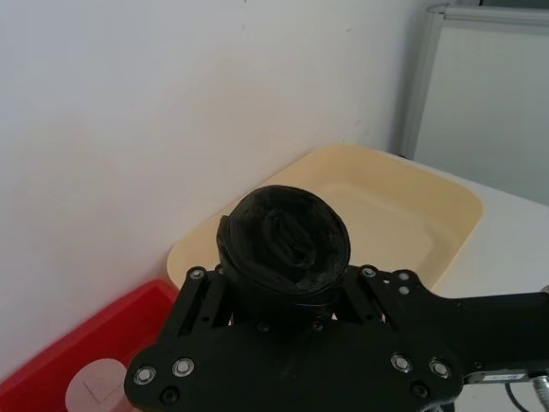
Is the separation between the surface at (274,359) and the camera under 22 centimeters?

yep

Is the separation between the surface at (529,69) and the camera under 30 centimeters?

nope

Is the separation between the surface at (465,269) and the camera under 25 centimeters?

nope

